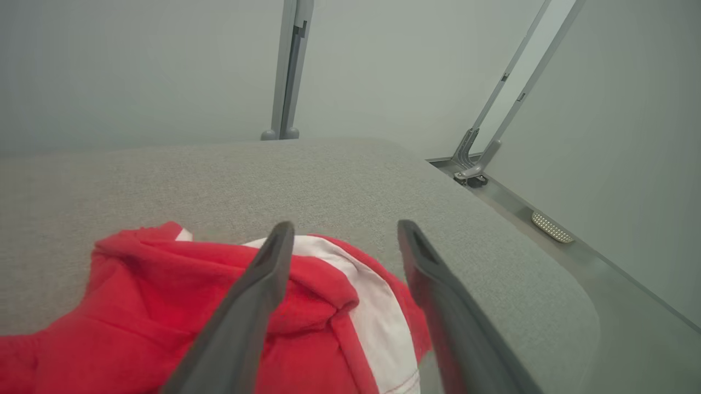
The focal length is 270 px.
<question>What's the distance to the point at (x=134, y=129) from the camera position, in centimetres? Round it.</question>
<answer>Approx. 53 centimetres.</answer>
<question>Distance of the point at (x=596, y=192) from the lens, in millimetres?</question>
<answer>Approx. 870 millimetres.</answer>
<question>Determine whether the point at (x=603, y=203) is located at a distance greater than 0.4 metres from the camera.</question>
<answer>Yep.</answer>
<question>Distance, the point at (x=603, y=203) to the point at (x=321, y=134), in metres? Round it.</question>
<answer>Approx. 0.95 metres.</answer>
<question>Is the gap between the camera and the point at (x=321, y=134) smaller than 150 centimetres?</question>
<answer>Yep.</answer>
